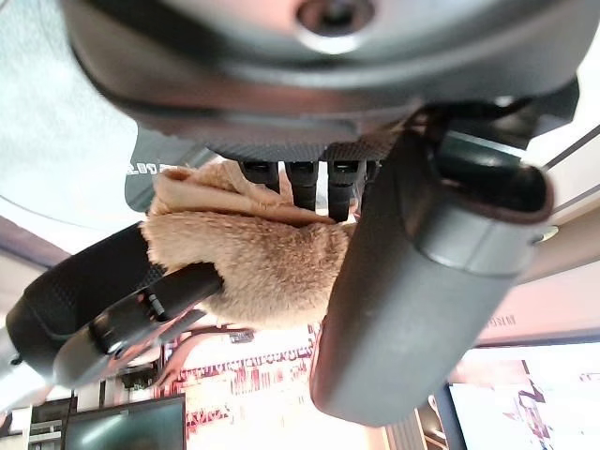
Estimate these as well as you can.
[INFO] further back: the point at 80,329 or the point at 27,27: The point at 27,27.
[INFO] 3D distance between the point at 80,329 and the point at 27,27: 749 mm.
[INFO] depth of the point at 168,297: 156 mm.
[INFO] viewer distance to the point at 394,91: 48 mm.
[INFO] depth at the point at 380,252: 61 mm.
